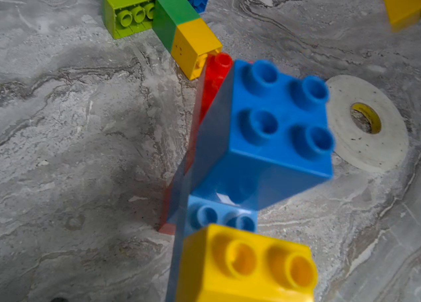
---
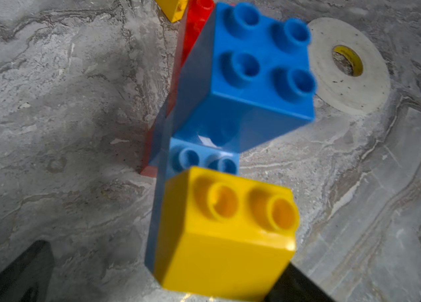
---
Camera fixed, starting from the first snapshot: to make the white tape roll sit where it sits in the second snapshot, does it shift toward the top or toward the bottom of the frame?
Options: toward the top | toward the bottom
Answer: toward the top
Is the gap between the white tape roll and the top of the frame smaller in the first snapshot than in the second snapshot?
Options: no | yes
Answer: no
